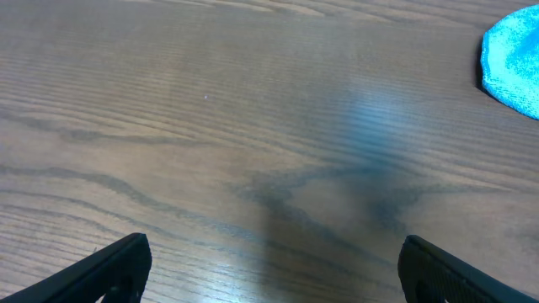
(1) How far is the blue cloth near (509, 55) from where the fingertips are in metres? Digits only.
Solution: 0.299
